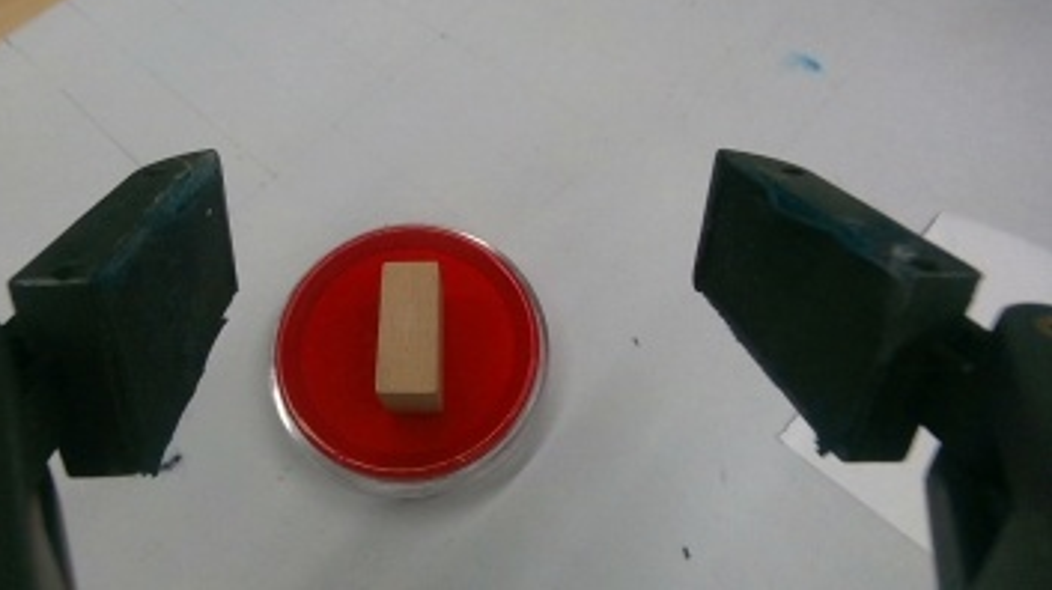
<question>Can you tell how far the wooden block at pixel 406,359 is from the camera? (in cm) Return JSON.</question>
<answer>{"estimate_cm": 16}</answer>
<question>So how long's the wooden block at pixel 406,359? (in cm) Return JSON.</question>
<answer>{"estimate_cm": 4}</answer>
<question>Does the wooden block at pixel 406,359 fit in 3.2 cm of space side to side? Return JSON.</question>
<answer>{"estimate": true}</answer>
